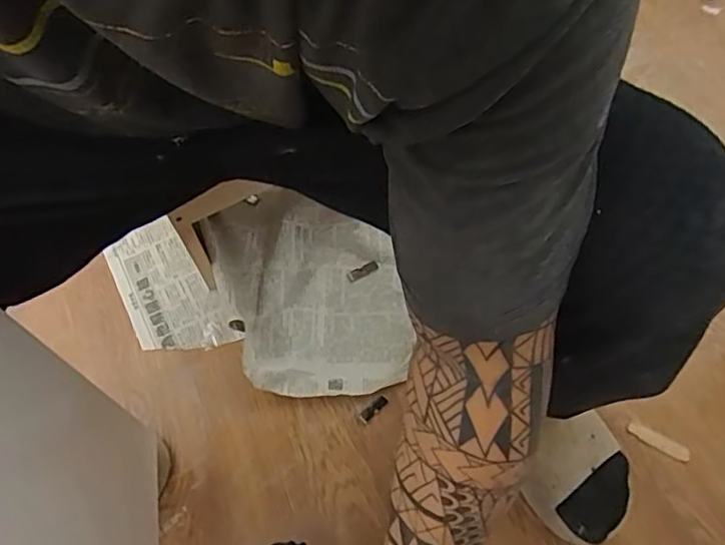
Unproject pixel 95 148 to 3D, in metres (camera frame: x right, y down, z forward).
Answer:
(-0.203, -0.094, 0.458)

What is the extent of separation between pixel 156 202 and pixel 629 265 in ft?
1.123

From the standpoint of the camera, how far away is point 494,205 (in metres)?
0.257

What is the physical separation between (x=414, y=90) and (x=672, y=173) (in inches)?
6.79

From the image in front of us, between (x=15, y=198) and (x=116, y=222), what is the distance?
71 millimetres

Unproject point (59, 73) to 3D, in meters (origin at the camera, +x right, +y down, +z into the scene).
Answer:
(-0.147, -0.096, 0.292)

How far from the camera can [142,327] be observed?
838 mm

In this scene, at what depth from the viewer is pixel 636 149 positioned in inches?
12.28

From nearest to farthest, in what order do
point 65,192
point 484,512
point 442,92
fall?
1. point 442,92
2. point 484,512
3. point 65,192

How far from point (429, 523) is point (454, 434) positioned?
7.1cm

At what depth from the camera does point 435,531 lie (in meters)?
0.396

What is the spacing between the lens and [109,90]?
315 mm

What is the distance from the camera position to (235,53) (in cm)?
25.5

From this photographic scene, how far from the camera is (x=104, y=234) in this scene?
467mm

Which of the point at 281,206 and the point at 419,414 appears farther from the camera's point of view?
the point at 281,206

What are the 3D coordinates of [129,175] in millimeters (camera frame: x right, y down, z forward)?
(-180, -75, 467)

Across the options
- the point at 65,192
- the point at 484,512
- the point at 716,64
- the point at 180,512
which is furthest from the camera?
the point at 716,64

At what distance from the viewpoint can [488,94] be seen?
0.655 feet

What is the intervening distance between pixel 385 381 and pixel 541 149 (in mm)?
577

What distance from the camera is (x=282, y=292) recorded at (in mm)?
841

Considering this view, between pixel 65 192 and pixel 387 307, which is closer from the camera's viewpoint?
pixel 65 192

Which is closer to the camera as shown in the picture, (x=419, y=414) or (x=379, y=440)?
(x=419, y=414)

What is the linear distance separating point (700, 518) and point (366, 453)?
39.3 cm
